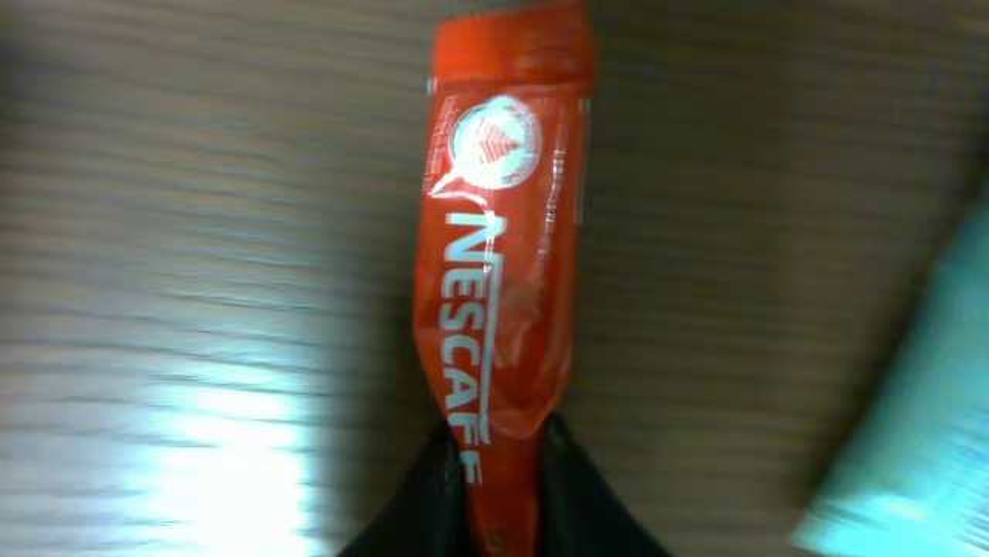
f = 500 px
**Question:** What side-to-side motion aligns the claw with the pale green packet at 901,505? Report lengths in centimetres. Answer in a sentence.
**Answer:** The left/right gap between the gripper fingers and the pale green packet at 901,505 measures 8 cm right.

